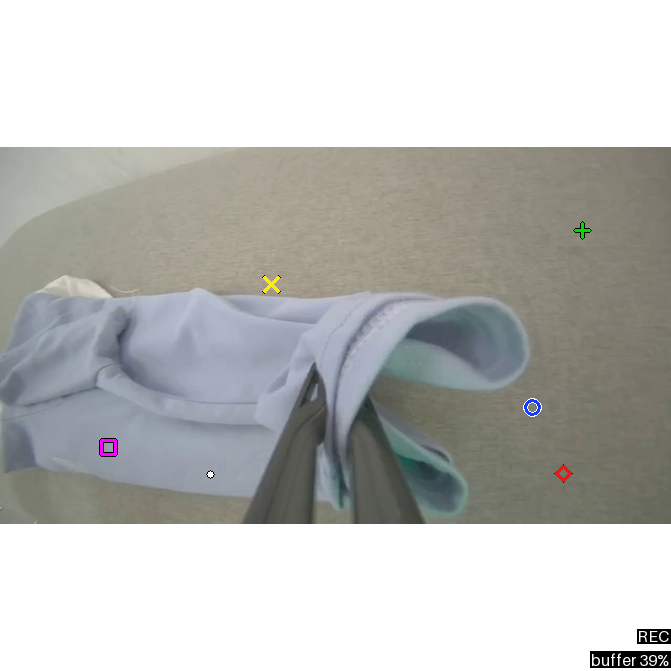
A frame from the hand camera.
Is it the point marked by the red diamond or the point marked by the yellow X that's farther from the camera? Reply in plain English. Of the point marked by the red diamond and the point marked by the yellow X, the more distant from the viewpoint is the point marked by the yellow X.
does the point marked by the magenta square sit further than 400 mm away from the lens no
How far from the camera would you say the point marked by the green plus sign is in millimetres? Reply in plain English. The point marked by the green plus sign lies at roughly 185 mm from the camera.
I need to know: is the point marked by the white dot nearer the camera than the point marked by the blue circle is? no
